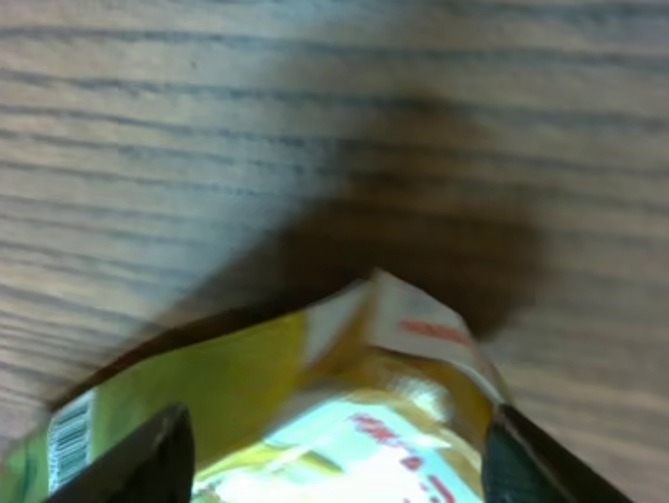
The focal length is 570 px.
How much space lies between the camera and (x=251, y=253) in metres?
0.134

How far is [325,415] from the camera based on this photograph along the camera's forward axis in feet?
0.341

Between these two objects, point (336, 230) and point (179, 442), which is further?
point (336, 230)

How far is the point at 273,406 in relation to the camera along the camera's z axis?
0.110 m

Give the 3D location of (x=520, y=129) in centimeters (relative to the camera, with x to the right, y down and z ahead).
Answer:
(3.7, -2.4, 11.1)

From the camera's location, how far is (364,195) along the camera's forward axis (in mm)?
123

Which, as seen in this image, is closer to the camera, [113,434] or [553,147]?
[553,147]

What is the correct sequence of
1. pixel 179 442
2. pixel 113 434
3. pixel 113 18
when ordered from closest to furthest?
pixel 179 442 < pixel 113 18 < pixel 113 434

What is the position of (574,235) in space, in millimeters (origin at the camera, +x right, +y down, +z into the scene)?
(52, -3, 121)

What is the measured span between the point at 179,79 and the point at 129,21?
0.014 metres

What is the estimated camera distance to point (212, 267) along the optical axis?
138mm

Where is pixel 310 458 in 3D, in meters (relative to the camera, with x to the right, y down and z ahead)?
(-0.005, 0.039, 0.108)

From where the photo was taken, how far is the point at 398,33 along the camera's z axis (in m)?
0.104

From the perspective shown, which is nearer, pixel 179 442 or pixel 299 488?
pixel 179 442

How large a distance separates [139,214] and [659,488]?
0.514ft

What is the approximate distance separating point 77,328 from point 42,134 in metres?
0.056

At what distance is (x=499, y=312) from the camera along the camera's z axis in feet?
0.440

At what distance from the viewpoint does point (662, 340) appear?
0.132 meters

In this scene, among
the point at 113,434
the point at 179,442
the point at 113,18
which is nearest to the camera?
the point at 179,442

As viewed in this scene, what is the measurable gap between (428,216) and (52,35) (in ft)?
0.285

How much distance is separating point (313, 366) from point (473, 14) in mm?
73

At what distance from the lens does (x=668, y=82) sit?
102 millimetres

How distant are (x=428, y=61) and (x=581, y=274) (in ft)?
0.193
